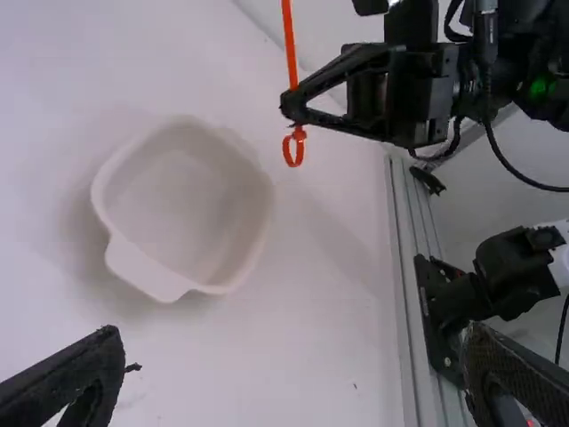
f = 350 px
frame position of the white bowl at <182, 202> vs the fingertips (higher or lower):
higher
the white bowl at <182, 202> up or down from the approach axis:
down
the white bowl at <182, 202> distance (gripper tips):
28 cm
